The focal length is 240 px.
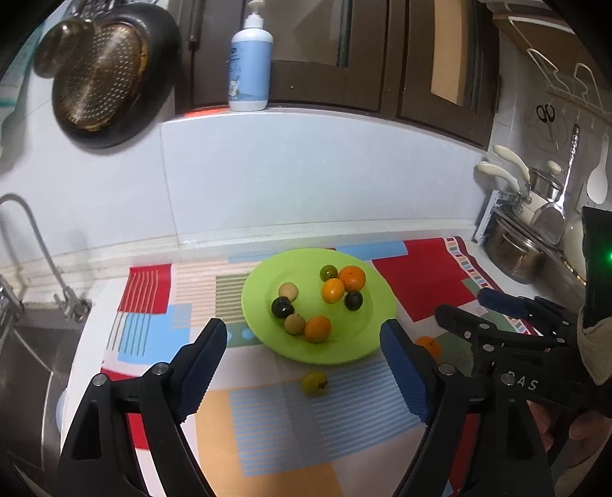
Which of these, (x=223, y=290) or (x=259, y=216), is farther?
(x=259, y=216)

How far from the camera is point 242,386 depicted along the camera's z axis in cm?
22.7

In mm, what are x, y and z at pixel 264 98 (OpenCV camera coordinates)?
(-55, -232, 277)

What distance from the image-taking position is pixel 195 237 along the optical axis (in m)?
0.363

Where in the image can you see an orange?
(428, 344)

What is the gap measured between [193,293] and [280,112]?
0.972 ft

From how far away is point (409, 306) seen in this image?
0.340m

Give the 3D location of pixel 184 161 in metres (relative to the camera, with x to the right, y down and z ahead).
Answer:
(-0.170, -0.141, 0.284)

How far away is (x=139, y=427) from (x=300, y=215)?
38.8 centimetres

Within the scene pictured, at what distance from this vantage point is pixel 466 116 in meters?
0.395

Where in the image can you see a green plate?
(377, 325)

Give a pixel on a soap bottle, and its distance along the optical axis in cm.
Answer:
(251, 61), 22.6 cm

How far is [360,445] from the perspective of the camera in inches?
7.01

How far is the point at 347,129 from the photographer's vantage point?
0.316 metres

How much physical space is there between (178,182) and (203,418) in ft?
1.026

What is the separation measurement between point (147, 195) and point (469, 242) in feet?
2.422

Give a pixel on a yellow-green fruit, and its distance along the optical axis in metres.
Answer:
(314, 383), 0.216 metres

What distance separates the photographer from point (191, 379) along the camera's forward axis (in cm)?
7.2

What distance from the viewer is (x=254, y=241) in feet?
1.255

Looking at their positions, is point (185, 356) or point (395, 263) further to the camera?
point (395, 263)
